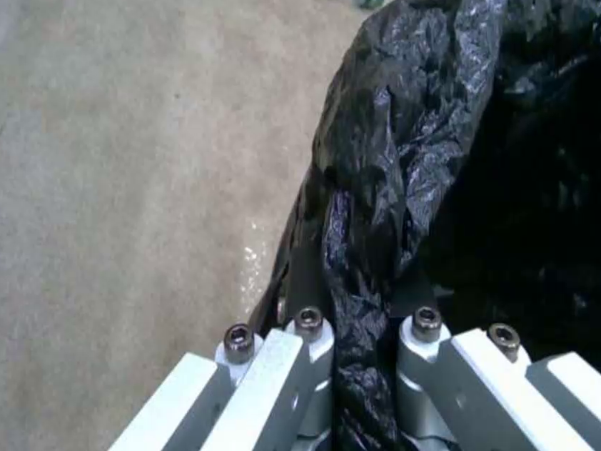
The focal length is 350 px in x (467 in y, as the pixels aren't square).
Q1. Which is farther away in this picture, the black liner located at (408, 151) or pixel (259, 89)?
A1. pixel (259, 89)

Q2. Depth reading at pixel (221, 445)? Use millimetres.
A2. approximately 63 millimetres

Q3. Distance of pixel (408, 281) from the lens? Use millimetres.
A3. approximately 103 millimetres

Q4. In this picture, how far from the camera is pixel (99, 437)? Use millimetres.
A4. approximately 358 millimetres

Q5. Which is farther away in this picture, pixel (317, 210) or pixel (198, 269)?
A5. pixel (198, 269)

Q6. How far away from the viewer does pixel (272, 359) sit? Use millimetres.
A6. approximately 80 millimetres

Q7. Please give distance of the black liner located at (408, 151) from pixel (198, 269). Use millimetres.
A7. approximately 393 millimetres

